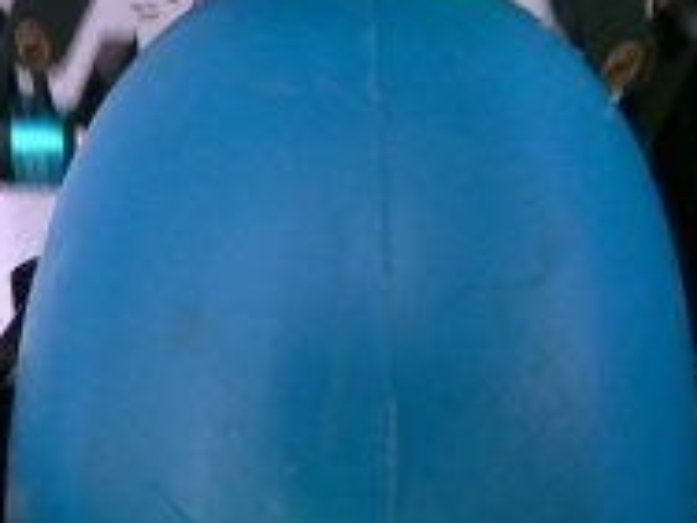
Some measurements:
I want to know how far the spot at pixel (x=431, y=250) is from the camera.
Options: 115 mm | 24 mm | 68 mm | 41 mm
68 mm
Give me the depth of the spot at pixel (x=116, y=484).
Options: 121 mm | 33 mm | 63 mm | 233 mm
63 mm
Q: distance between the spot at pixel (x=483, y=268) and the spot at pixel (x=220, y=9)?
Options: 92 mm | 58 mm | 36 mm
36 mm
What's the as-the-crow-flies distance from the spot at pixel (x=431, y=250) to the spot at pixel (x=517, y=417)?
15 mm
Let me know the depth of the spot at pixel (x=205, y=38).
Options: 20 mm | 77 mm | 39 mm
77 mm
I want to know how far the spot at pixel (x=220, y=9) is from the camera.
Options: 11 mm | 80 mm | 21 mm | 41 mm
80 mm
